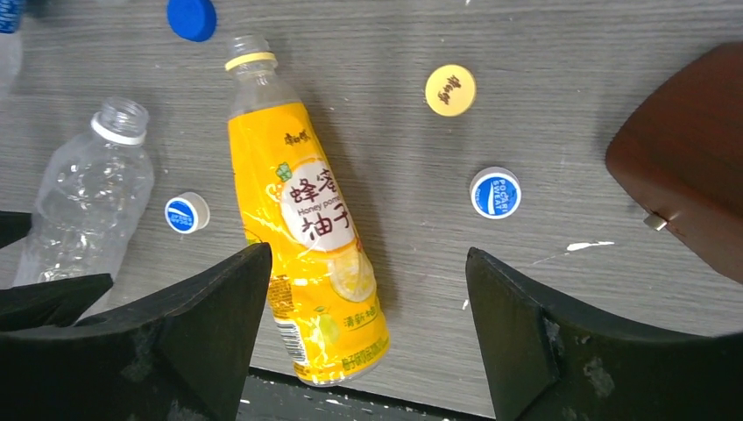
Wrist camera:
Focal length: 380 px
Spin the picture a full turn in its own plane. Which side of the white cap at (187, 208) is the yellow bottle at (323, 300) on then, right or left?
Answer: right
To nest the blue cap at (189, 25) onto the yellow bottle at (323, 300), which horizontal direction must the blue cap at (189, 25) move as the camera sees it: left or right?
Answer: right
